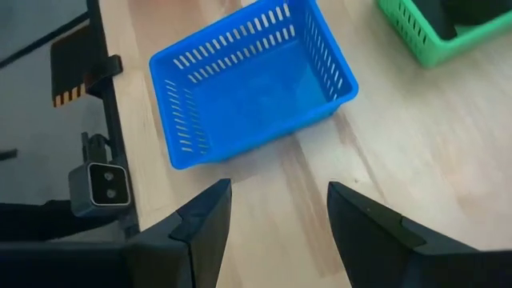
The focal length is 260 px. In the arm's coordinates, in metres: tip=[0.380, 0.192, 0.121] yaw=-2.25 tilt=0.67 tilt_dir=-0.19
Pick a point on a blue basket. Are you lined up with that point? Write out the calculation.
Blue basket: pixel (252, 76)
Going straight down, the gripper lands at: (318, 196)
Offset right in the image ≈ -0.060 m
Offset up in the image ≈ 0.120 m
Image right, in the arm's axes = (cos(yaw), sin(yaw)) = (cos(-2.25), sin(-2.25)) = (-0.628, -0.778)
Image up, in the arm's axes = (-sin(yaw), cos(yaw)) = (0.778, -0.628)
Move = offset right × image right + offset up × image up = -0.060 × (-0.628, -0.778) + 0.120 × (0.778, -0.628) = (0.131, -0.029) m
New position = tip + move = (0.380, 0.192) + (0.131, -0.029) = (0.511, 0.163) m
Length of the move = √(0.131² + (-0.029)²) = 0.134 m
Lined up (within 0.02 m)? 0.134 ≥ 0.02, so no
